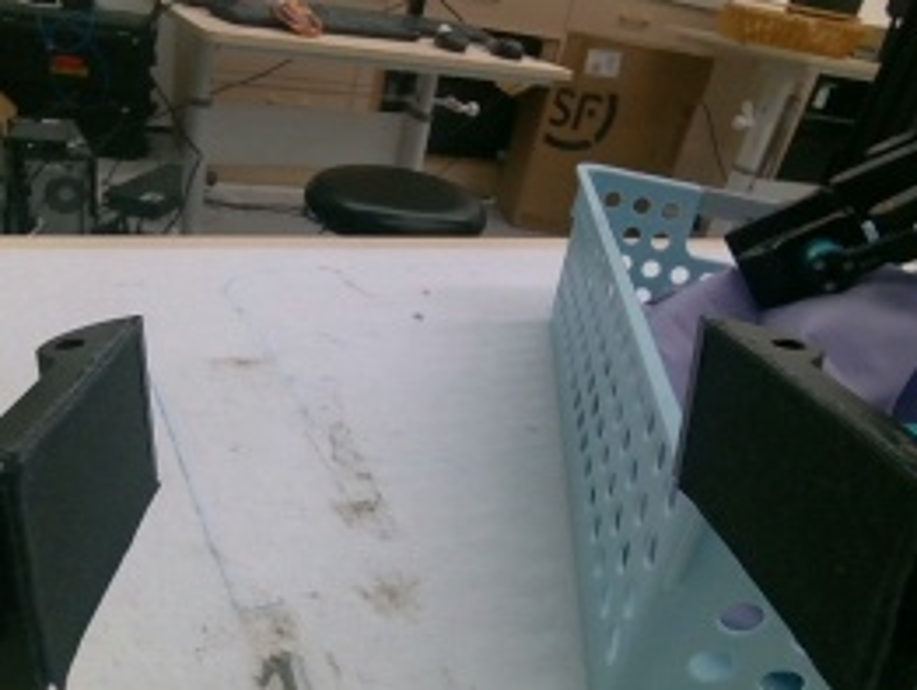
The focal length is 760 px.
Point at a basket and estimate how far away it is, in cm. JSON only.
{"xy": [761, 22], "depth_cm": 206.6}
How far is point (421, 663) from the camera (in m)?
0.203
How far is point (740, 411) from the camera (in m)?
0.094
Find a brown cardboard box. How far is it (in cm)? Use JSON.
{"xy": [610, 120], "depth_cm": 258.9}
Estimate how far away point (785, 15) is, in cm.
205.1
